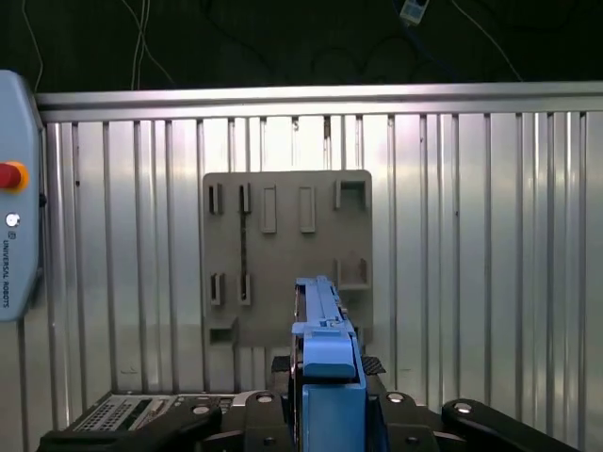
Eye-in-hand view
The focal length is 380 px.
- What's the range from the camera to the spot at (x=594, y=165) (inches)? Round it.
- about 18 inches
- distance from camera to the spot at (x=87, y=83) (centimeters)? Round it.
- about 131 centimeters
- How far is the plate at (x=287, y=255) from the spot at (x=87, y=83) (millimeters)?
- about 1255 millimeters
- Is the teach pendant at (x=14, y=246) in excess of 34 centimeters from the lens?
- yep
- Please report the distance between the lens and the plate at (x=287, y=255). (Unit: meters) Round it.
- about 0.46 meters
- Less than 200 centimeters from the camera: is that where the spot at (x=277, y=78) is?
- yep
